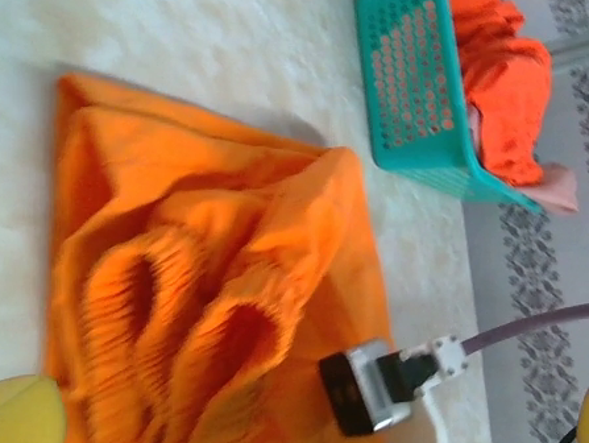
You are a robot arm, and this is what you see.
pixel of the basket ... (411, 69)
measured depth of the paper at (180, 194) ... Paper not visible.
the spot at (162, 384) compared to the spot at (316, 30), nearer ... The spot at (162, 384).
